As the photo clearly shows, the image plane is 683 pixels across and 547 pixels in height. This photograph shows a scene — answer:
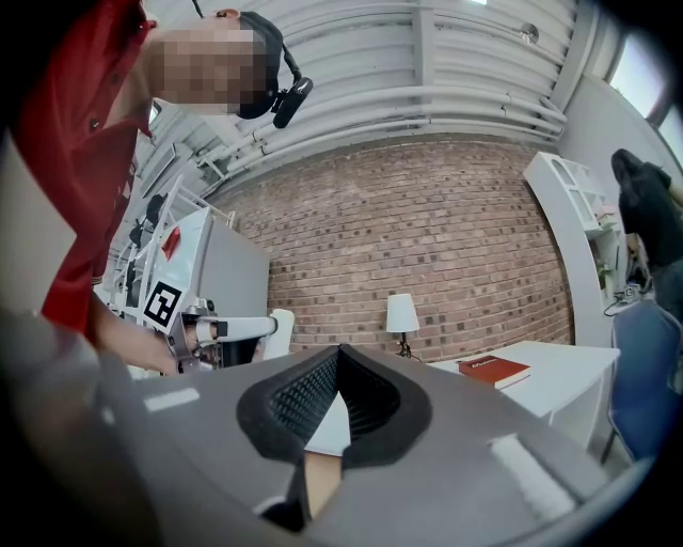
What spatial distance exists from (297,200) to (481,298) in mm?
1499

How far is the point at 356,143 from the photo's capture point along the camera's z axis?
51.70 inches

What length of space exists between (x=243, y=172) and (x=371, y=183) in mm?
1628

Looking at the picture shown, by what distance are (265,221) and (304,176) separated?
21.42 inches

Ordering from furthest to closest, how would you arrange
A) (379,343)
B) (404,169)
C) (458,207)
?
(404,169), (458,207), (379,343)

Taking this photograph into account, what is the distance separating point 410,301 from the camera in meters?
0.72

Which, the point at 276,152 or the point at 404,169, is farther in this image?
the point at 276,152

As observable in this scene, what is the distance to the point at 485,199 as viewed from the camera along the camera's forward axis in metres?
0.88

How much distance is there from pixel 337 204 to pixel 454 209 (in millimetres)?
826

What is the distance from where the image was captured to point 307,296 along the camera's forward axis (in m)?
1.02

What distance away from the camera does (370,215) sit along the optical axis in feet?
3.49

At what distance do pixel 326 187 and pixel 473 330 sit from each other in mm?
1427

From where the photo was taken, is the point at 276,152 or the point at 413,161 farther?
the point at 276,152

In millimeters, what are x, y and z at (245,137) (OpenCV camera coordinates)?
(-874, -1202, 1089)

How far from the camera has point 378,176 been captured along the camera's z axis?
113.7cm

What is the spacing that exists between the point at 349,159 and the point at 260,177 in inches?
39.66

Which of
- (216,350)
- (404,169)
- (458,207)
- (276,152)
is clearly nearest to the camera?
(216,350)

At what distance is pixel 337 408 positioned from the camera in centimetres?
42.5

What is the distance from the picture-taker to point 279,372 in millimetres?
68

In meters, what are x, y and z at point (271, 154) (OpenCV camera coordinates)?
(-0.670, -1.094, 1.271)

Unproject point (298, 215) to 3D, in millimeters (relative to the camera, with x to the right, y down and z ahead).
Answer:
(-348, -431, 1224)

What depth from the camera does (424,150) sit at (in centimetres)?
111.1
